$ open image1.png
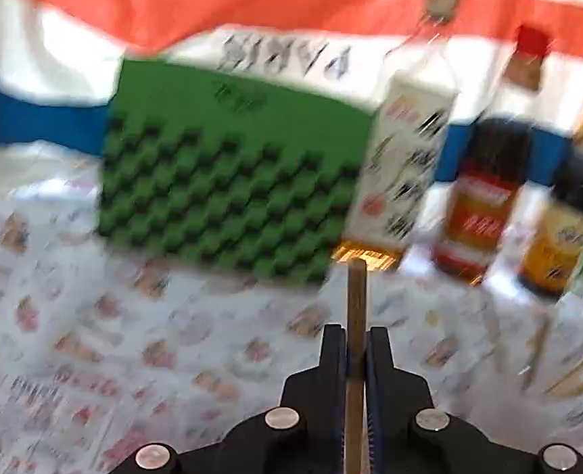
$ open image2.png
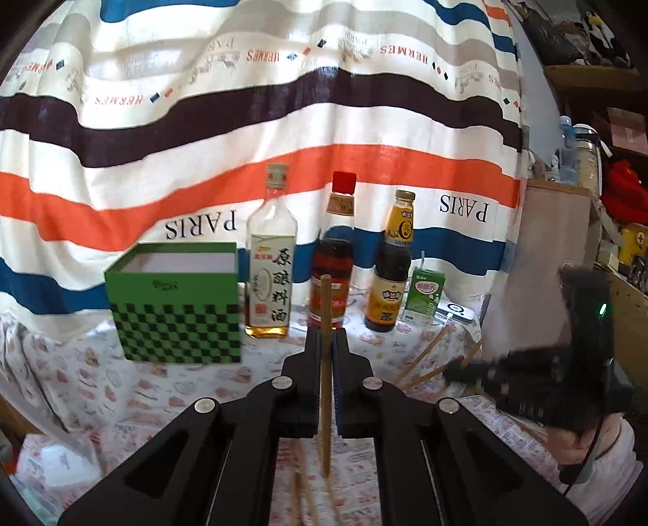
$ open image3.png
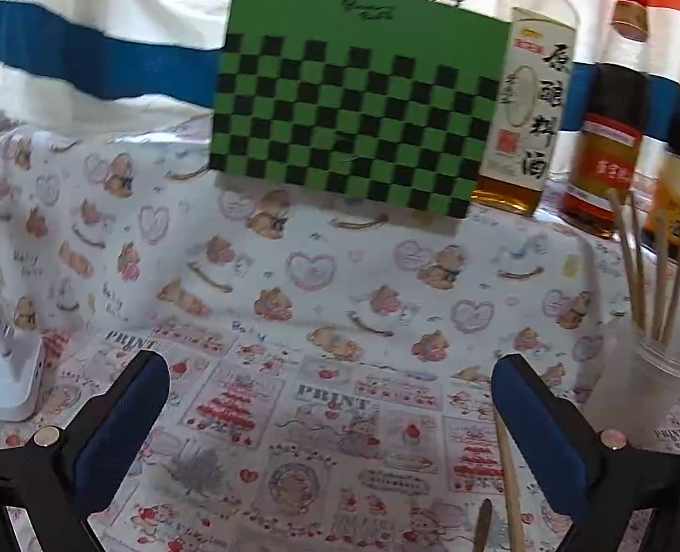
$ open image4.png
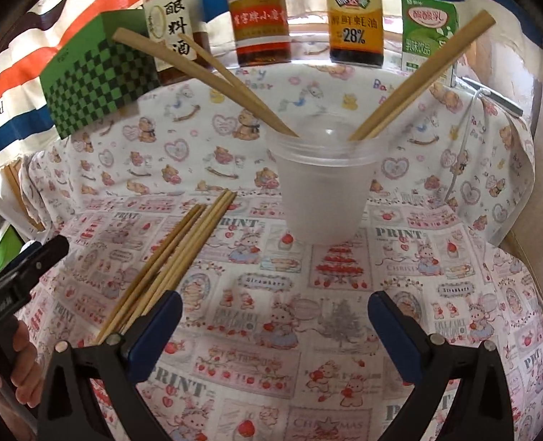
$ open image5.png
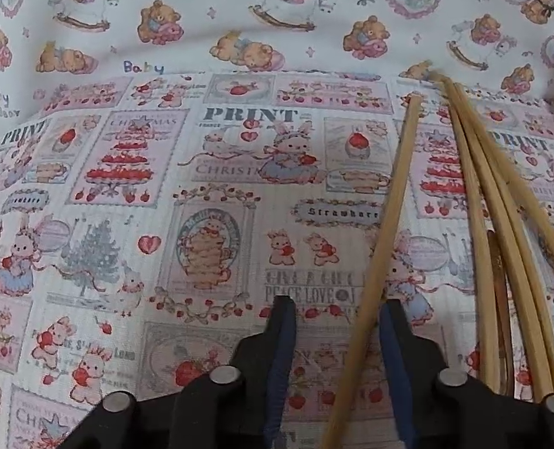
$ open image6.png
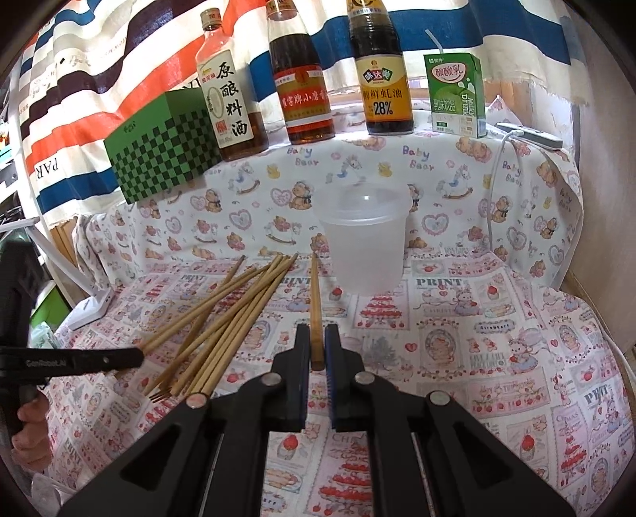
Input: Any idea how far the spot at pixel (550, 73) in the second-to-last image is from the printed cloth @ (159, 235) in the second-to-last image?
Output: 29.9 centimeters
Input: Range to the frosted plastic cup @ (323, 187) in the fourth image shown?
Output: 14.8 centimeters
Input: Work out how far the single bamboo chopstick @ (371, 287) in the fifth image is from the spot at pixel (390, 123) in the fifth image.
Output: 10.7 centimeters
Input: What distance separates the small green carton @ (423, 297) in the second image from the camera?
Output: 44.8 centimeters
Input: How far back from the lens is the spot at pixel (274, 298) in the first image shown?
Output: 32.6 centimeters
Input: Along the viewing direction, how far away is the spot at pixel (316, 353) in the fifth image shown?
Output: 12.4 centimeters
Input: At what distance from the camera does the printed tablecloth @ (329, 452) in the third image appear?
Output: 22.7 centimeters
